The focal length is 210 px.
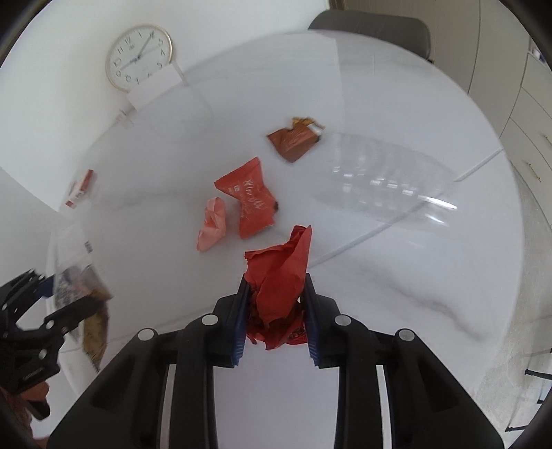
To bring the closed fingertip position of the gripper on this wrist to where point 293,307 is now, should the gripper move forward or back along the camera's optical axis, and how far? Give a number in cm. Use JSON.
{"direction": "back", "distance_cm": 3.1}

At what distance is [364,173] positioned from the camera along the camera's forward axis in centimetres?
21.6

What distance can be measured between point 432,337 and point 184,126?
0.492 metres

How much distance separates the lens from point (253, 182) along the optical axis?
0.215m

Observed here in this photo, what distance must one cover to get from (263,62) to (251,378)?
618mm

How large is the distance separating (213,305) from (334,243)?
13.1 centimetres

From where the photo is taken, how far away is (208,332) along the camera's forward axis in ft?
0.226

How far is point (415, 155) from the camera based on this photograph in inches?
8.19

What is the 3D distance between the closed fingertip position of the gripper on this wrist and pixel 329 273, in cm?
7.0

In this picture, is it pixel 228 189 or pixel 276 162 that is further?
pixel 276 162

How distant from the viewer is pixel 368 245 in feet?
0.597

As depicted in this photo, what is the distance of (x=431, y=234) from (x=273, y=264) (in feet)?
0.547

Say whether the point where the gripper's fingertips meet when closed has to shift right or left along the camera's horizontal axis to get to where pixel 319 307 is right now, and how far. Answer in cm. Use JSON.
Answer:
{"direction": "right", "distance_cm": 1.8}

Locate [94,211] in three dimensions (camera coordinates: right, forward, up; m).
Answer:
(-0.406, 0.344, 0.035)

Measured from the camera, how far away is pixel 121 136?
479 millimetres

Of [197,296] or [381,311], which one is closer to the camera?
[381,311]

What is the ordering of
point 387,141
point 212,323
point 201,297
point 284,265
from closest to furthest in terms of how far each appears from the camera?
point 212,323 → point 284,265 → point 201,297 → point 387,141

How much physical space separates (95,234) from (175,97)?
41.7 centimetres

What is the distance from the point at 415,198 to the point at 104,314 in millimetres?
442

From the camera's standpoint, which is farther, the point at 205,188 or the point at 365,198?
the point at 205,188

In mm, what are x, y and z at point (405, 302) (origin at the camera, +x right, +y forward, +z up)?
(112, 152, -66)

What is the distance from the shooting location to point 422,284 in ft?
0.501

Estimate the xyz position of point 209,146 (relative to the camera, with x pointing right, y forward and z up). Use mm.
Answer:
(-104, 303, 125)

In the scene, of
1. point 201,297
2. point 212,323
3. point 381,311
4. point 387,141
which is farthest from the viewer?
point 387,141

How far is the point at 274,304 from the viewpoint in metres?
0.093

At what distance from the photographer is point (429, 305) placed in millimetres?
143

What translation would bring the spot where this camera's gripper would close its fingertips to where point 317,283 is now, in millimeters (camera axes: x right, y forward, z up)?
(35, 51, -13)
